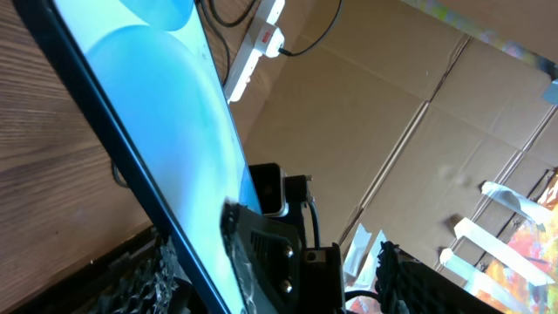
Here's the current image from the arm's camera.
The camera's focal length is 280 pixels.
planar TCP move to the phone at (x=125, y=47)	4.1 centimetres to the left, 6.5 centimetres up
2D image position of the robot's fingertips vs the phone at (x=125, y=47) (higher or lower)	lower
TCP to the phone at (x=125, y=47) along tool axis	1.0 centimetres
